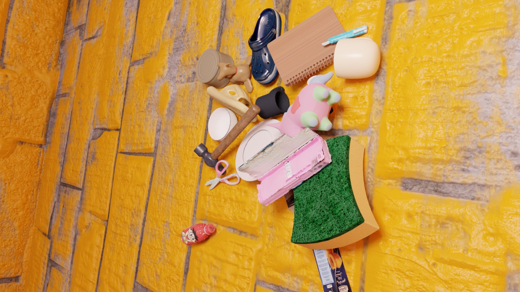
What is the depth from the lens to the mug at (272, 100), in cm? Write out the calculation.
Opposite edges: (258, 114), (288, 100)
True size across the view ~ 10.2 cm
Size in the image = sqrt((288 - 258)**2 + (114 - 100)**2) = 33 px
Focal length ~ 370 px
Depth = focal length * true size / size in the image = 370 * 10.2 / 33 = 114.4 cm
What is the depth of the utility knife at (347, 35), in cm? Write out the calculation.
Opposite edges: (321, 45), (367, 28)
True size across the view ~ 13.0 cm
Size in the image = sqrt((367 - 321)**2 + (45 - 28)**2) = 49 px
Depth = focal length * true size / size in the image = 370 * 13.0 / 49 = 98.2 cm
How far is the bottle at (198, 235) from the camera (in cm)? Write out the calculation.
Opposite edges: (181, 239), (215, 227)
True size across the view ~ 12.4 cm
Size in the image = sqrt((215 - 181)**2 + (239 - 227)**2) = 36 px
Depth = focal length * true size / size in the image = 370 * 12.4 / 36 = 127.4 cm
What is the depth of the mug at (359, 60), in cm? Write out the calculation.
Opposite edges: (333, 57), (380, 57)
True size across the view ~ 11.8 cm
Size in the image = 380 - 333 = 47 px
Depth = focal length * true size / size in the image = 370 * 11.8 / 47 = 92.9 cm
